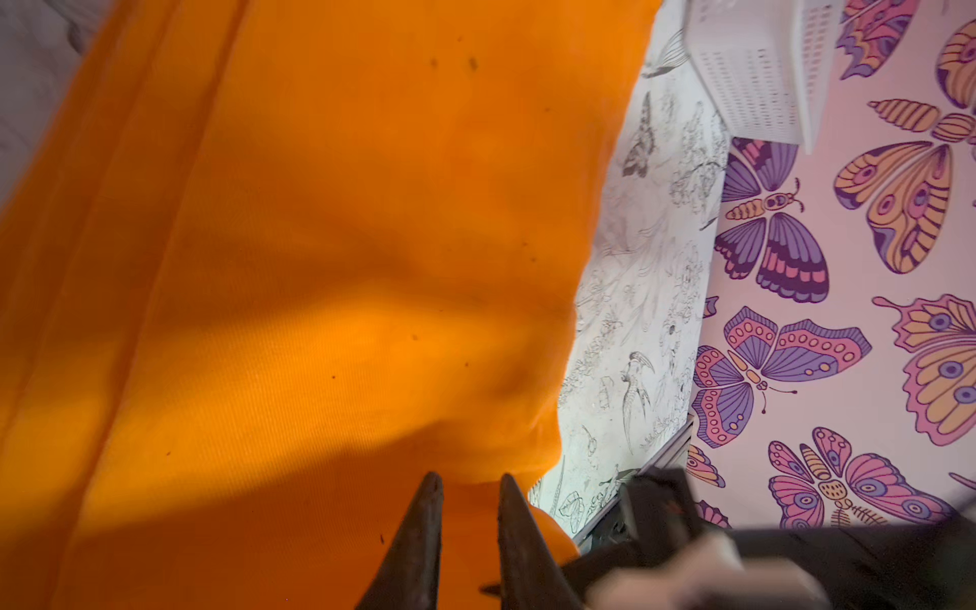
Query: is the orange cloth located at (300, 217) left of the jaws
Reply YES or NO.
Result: YES
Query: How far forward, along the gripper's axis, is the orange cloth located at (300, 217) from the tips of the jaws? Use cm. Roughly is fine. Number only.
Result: 6
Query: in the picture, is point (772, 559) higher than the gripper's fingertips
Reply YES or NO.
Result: NO
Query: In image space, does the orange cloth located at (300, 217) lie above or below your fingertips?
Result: above
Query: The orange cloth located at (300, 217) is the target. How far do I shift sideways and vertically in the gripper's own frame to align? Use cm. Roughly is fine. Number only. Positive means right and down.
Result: (-6, -6)
